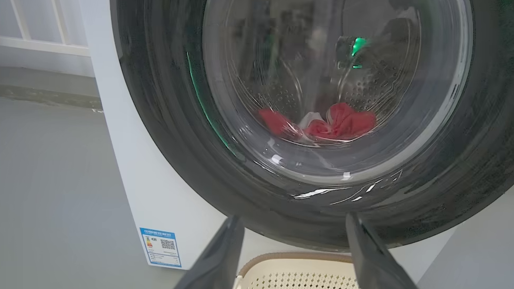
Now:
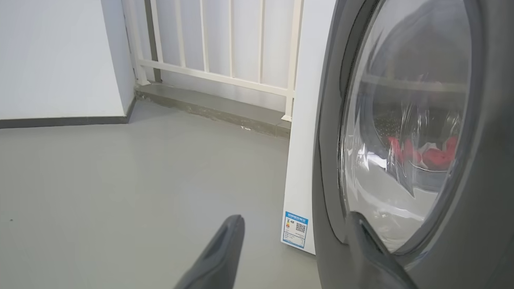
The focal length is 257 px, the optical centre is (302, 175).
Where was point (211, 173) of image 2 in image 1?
[43, 184]
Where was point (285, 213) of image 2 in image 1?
[141, 230]
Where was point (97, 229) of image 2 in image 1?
out of view
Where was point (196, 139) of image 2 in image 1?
[23, 136]
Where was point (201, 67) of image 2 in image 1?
[18, 33]
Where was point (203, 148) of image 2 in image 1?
[33, 147]
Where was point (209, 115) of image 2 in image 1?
[44, 99]
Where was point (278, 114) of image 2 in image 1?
hidden
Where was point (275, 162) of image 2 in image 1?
hidden
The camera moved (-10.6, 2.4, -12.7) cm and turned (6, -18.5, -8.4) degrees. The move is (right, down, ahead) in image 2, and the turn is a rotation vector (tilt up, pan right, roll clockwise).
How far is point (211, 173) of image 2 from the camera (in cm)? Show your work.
Match in image 1: (43, 184)
Lens distortion: too large to triangulate
Depth by eye ≈ 96.9 cm
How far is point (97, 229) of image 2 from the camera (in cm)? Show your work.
Match in image 1: out of view, so can't triangulate
Depth by eye ≈ 67.5 cm
